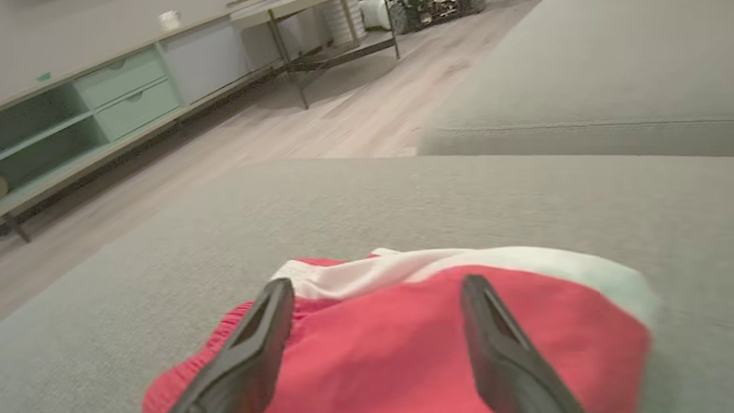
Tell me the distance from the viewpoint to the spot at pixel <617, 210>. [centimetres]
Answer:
23.7 centimetres
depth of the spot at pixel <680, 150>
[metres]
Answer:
0.397 metres
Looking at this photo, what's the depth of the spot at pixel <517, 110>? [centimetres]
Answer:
50.1 centimetres
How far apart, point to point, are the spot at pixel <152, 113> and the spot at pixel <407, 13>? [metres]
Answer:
1.922 metres
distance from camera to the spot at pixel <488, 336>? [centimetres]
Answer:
8.3 centimetres
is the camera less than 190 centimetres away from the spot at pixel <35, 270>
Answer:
yep
